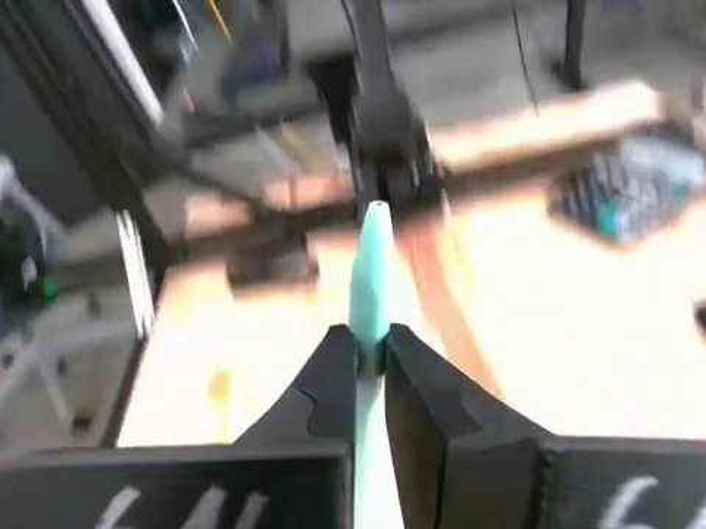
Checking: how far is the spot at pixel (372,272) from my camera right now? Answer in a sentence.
The spot at pixel (372,272) lies at roughly 95 mm from the camera.

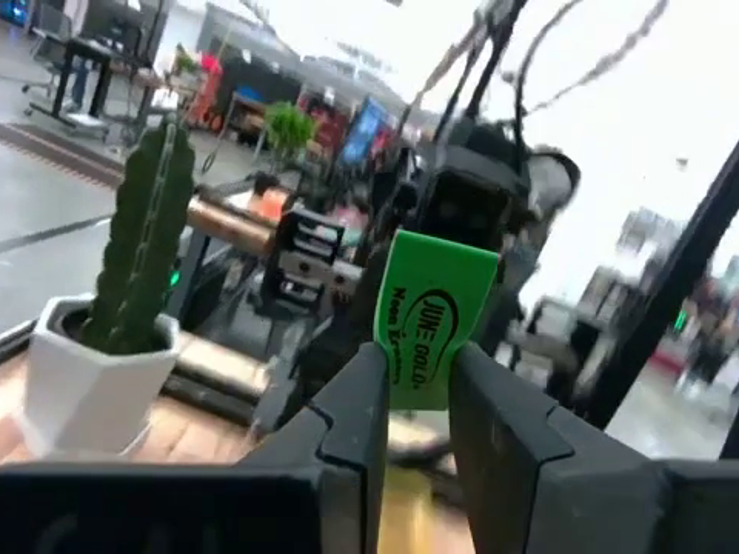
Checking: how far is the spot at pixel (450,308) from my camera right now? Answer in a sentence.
The spot at pixel (450,308) lies at roughly 97 mm from the camera.

